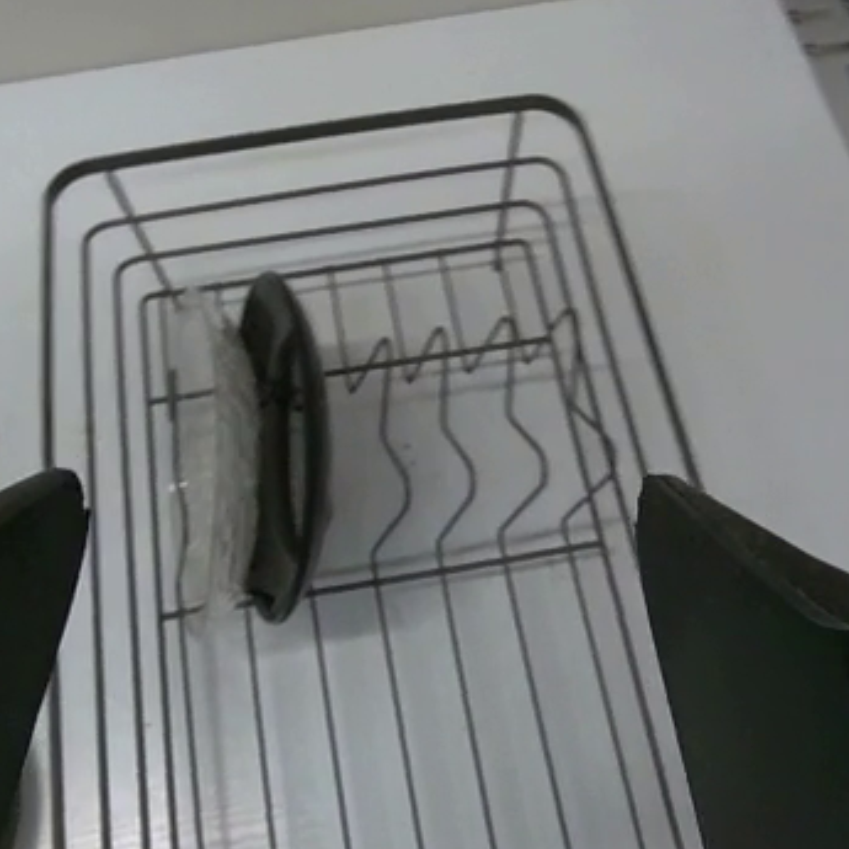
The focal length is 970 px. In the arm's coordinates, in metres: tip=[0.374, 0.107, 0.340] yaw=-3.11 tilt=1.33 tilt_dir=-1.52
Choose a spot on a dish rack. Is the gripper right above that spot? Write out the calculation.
Dish rack: pixel (424, 771)
Going straight down, the gripper lands at: (426, 729)
Gap right in the picture ≈ -0.002 m
Gap up in the picture ≈ -0.018 m
Picture right, in the arm's axes = (cos(yaw), sin(yaw)) = (cos(-3.11), sin(-3.11)) = (-1.000, -0.032)
Picture up, in the arm's axes = (-sin(yaw), cos(yaw)) = (0.032, -1.000)
Move = gap right × picture right + gap up × picture up = -0.002 × (-1.000, -0.032) + (-0.018) × (0.032, -1.000) = (0.001, 0.018) m
Goal = tip + move = (0.374, 0.107) + (0.001, 0.018) = (0.375, 0.125) m
Distance to move = √(0.001² + 0.018²) = 0.018 m
Lined up (within 0.02 m)? 0.018 < 0.02, so yes
